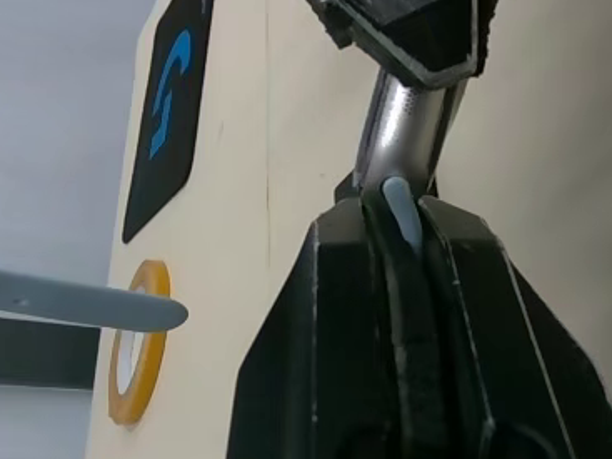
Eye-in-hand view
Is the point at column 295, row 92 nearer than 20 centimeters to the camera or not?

no

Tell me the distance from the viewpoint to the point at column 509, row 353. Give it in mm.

The point at column 509, row 353 sits about 61 millimeters away.

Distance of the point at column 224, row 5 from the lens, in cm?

Depth: 50.7 centimeters.

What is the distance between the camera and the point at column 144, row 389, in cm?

45.0 centimeters or so.

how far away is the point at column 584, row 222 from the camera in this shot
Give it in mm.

131 millimeters or so.

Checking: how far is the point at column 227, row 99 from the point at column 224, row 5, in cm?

I'd say 11.5 centimeters.

